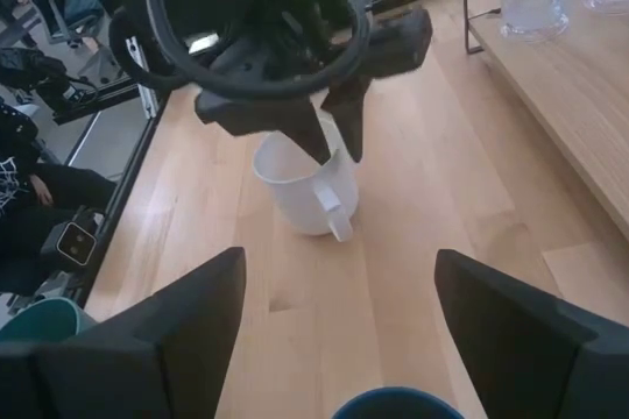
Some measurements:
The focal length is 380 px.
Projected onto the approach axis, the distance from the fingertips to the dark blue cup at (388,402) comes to 1.5 inches.
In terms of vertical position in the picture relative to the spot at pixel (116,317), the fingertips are further up.
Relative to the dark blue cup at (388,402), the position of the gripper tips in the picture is higher.
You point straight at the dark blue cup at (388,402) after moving 1.1 inches to the right and 3.7 inches down.
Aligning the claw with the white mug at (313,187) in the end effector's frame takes 0.2 inches to the left and 1.8 inches down.
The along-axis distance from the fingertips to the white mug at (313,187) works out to 8.6 inches.
